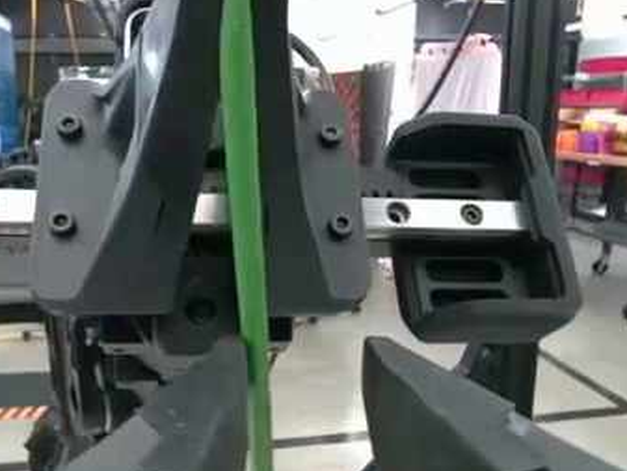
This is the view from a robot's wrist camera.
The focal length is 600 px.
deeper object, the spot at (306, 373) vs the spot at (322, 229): The spot at (306, 373)
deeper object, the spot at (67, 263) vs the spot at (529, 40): The spot at (529, 40)
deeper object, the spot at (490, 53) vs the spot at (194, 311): The spot at (490, 53)
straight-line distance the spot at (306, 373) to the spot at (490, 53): 89.9 inches
